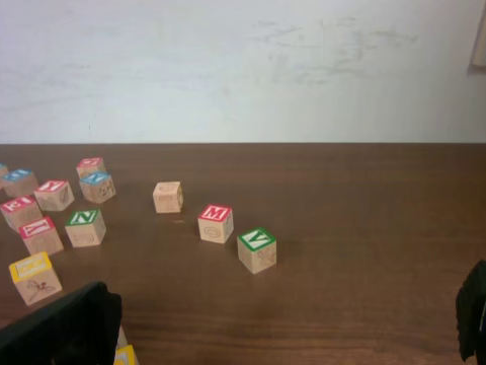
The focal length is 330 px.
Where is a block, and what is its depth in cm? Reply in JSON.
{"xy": [36, 283], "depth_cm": 30.3}
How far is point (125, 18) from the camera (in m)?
0.53
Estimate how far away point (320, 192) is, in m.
0.47
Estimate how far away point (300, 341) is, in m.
0.27
